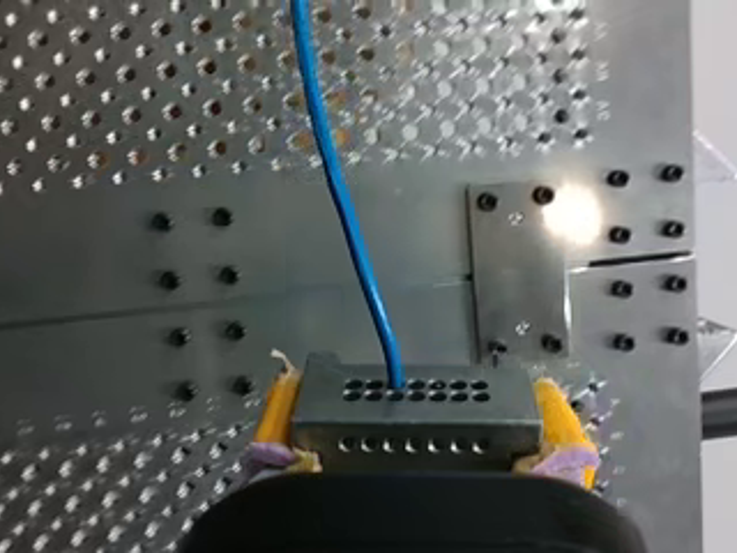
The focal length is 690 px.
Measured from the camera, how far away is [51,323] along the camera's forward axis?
37.3 centimetres

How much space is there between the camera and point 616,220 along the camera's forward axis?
1.220ft

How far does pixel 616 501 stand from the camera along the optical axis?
39.2 centimetres

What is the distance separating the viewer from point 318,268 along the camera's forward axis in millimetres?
372

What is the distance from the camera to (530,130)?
0.36 metres

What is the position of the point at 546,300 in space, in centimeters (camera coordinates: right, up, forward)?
(9.7, -1.3, 37.1)

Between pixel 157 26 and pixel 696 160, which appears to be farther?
pixel 696 160

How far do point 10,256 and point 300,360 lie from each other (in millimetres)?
157

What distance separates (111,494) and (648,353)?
12.05 inches

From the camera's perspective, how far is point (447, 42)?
1.180 ft

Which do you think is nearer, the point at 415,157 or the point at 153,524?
the point at 415,157

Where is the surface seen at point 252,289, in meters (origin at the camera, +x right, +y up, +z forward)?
(-0.062, -0.007, 0.373)

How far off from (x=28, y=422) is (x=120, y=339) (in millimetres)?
67

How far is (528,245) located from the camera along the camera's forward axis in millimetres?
367

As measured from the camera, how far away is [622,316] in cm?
37.7

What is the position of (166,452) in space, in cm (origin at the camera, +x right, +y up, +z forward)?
(-10.9, -9.6, 38.2)

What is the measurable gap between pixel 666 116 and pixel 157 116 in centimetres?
26.5

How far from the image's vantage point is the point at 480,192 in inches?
14.34

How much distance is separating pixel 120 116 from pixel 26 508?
0.707ft

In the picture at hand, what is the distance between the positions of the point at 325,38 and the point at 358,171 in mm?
68
